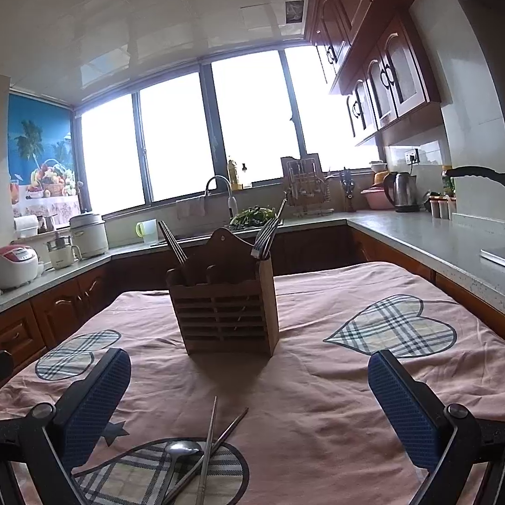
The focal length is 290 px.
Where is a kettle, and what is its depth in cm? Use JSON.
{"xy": [399, 186], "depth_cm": 137.3}
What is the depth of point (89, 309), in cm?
139.5
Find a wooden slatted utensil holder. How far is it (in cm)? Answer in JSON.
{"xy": [227, 306], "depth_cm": 39.5}
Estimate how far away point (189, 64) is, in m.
1.95
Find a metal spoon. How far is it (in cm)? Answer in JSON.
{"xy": [180, 448], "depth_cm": 23.6}
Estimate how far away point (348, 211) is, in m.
1.77
